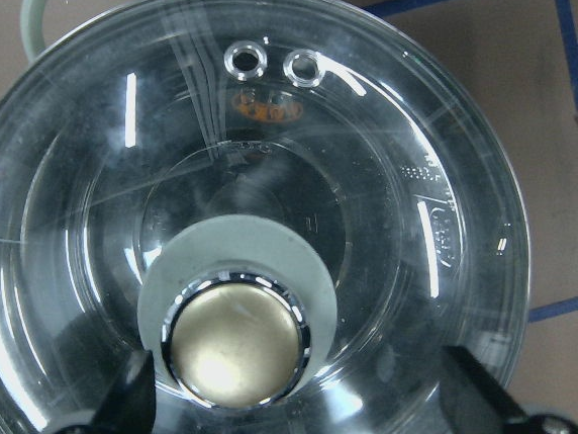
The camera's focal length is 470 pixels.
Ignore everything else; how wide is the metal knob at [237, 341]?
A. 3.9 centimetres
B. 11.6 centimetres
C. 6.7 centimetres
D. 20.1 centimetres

A

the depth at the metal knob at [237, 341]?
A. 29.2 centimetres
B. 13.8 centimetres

B

